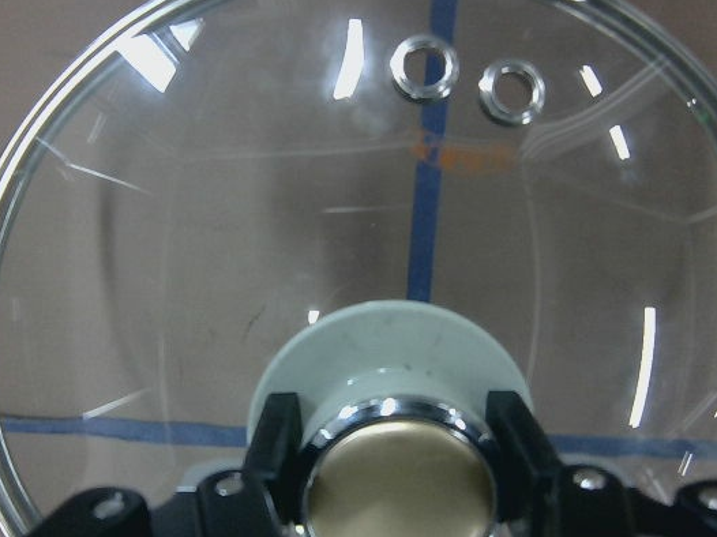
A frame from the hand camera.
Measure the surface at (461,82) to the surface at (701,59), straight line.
About 98 mm.

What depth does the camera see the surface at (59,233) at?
About 262 mm.

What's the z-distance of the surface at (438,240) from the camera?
About 269 mm.

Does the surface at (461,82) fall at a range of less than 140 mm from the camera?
No.

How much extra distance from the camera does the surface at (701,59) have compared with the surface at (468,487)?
About 138 mm.

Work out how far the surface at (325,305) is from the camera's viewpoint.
About 273 mm.

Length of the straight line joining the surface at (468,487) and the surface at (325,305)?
About 157 mm.

